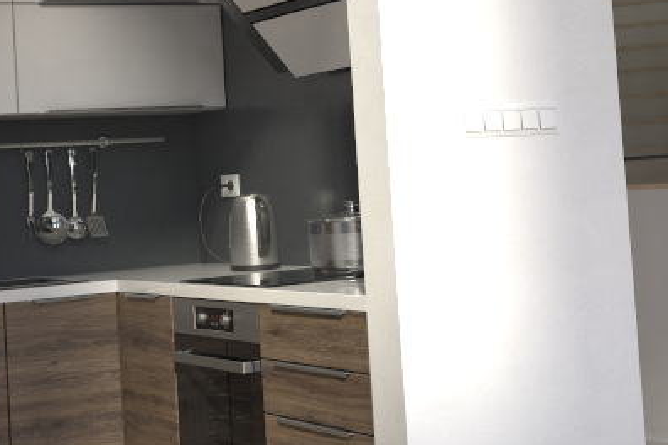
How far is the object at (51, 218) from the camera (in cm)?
568.1
